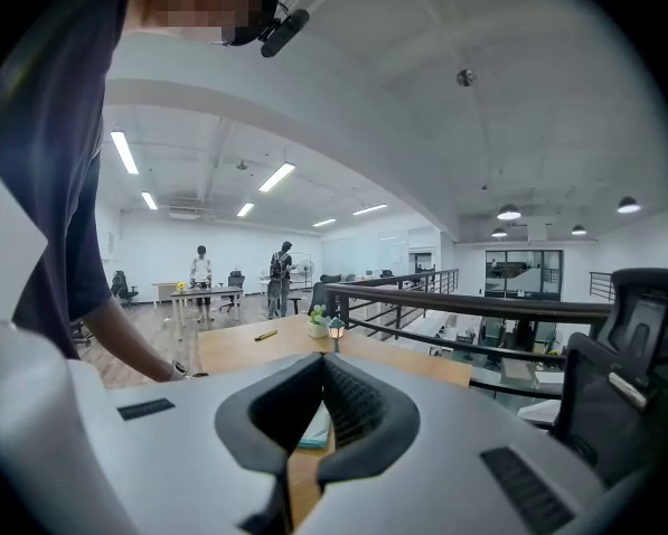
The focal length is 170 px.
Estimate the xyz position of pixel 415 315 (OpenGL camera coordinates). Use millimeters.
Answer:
(1412, -814, -2713)

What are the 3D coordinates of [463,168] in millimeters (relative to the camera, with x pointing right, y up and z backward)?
(2876, 2186, -2933)

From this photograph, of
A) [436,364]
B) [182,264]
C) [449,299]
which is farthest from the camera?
[182,264]

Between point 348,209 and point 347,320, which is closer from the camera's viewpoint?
point 347,320

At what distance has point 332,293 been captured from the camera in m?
1.257

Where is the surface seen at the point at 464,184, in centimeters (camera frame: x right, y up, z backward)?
(340.9, 216.6, -355.1)

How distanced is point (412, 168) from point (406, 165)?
0.621ft

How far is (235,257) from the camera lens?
4703 mm

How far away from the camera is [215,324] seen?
2787 mm

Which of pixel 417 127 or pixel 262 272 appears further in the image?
pixel 262 272

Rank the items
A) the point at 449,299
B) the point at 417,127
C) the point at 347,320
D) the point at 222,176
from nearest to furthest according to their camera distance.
the point at 449,299
the point at 347,320
the point at 417,127
the point at 222,176

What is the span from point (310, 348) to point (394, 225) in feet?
15.883

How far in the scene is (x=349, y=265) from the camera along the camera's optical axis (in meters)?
5.278

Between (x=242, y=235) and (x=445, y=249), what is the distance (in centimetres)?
617.7

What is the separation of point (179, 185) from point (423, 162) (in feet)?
17.610

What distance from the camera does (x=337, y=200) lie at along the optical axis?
485.4 cm

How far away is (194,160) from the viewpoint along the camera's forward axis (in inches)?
93.30

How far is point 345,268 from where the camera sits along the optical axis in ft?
17.486

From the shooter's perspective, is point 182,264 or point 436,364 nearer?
point 436,364

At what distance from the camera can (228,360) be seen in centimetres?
60.1

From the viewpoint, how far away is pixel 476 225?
4.588 m

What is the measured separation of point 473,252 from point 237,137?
713.2cm

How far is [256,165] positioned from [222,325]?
3.278m
